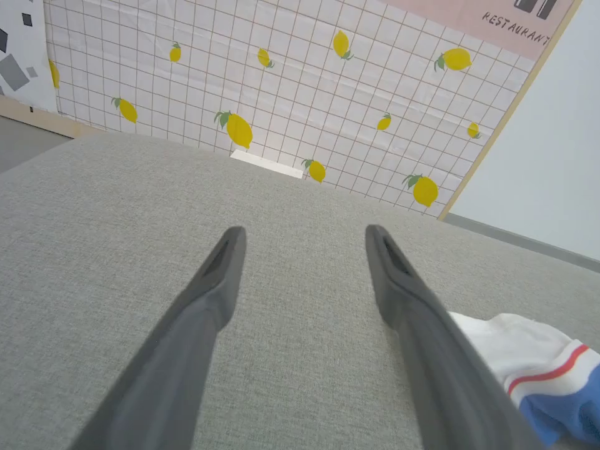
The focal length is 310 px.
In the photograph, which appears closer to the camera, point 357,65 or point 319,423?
point 319,423

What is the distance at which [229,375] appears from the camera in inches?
6.99

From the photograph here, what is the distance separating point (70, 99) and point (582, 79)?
4.671 feet

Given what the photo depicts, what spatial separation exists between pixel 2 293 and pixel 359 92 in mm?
747

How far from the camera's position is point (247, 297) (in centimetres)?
22.2

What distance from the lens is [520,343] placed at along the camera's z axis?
0.814ft

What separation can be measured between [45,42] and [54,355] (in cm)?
96.0

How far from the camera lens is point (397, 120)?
2.525 ft

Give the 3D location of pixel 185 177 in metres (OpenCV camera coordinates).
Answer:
(-0.122, -0.052, 0.325)

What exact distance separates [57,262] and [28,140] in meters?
0.934

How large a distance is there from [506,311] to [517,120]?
83.3 centimetres

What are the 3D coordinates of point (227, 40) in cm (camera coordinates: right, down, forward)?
(-17.3, -43.8, 70.8)

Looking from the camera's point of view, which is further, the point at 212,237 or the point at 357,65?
the point at 357,65

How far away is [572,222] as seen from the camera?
106.0cm

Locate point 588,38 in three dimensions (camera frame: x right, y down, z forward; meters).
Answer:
(0.749, -0.483, 0.761)

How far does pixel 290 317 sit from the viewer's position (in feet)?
0.716

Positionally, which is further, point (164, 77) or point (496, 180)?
point (496, 180)

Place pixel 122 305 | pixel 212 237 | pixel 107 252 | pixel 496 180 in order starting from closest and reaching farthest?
1. pixel 122 305
2. pixel 107 252
3. pixel 212 237
4. pixel 496 180

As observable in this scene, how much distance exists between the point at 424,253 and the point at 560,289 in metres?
0.184

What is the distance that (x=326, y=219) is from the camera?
0.334 meters

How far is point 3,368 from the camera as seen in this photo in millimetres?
150

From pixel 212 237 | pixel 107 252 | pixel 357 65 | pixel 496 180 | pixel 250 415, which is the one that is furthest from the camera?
pixel 496 180

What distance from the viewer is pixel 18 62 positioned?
30.72 inches
